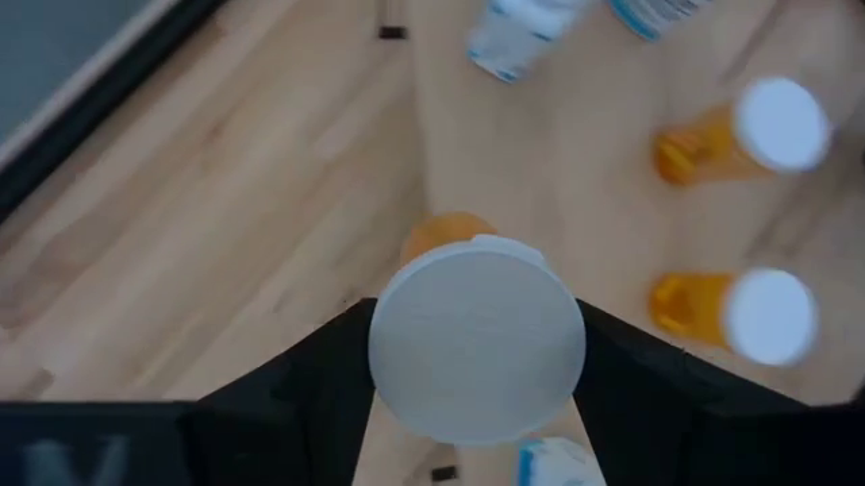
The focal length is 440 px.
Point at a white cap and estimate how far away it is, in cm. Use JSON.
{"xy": [771, 312], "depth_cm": 20.5}
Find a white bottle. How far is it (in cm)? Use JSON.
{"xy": [518, 31], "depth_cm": 19.8}
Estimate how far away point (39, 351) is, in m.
0.340
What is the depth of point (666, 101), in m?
0.272
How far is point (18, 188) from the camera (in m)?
0.331
